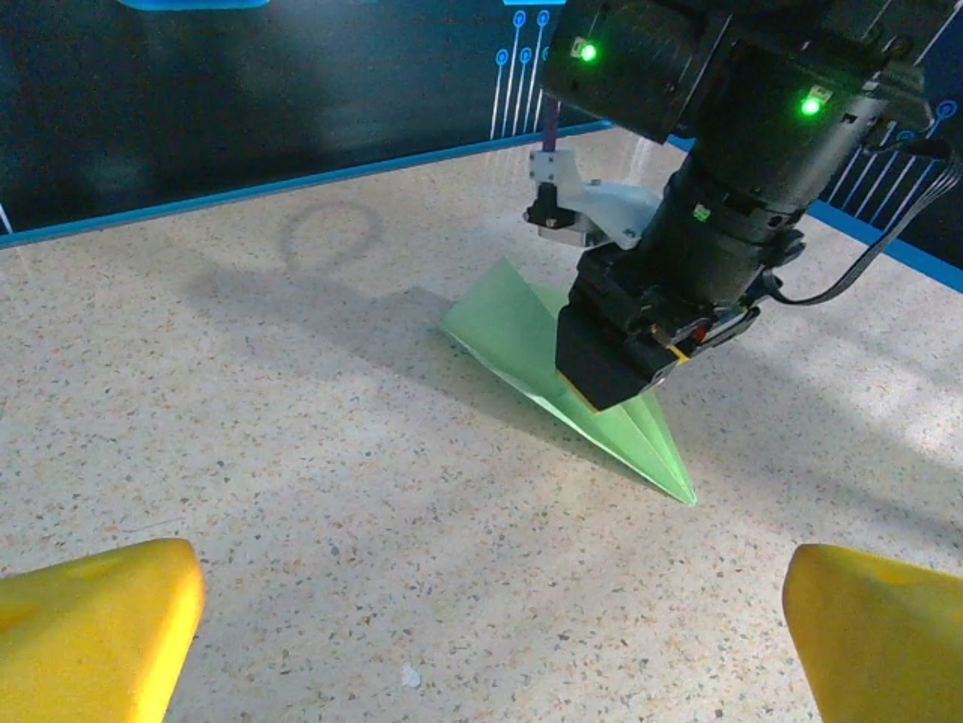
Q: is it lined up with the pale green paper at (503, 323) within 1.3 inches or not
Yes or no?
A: no
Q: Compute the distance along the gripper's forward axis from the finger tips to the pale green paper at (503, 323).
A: Still 29 centimeters.
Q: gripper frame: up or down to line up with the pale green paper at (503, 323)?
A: It's down in the gripper's frame.
